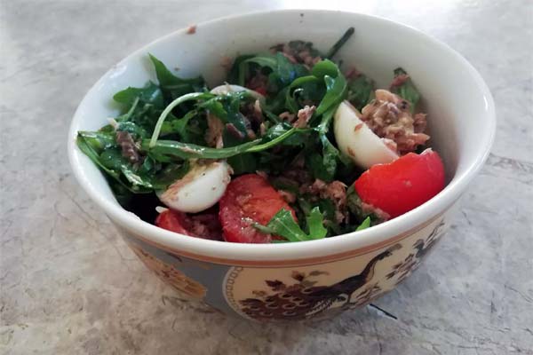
(1) What's the front-to-back distance from the red tomato wedge @ (402, 182) to pixel (165, 95), relative to the camera, in cm?
Solution: ~7.7 centimetres
(2) What's the spatial distance between pixel (165, 95) and the red tomato wedge @ (402, 182), in cm?
Solution: ~13.1 centimetres
(3) So how far away from us is pixel (98, 138) in this picture, in cm?
Solution: ~34.3 centimetres
(4) How much distance separates the camera from pixel (179, 148), in cm?
Solution: ~34.7 centimetres
(5) Does pixel (531, 285) lie beyond 70 centimetres of the camera?
Solution: nope
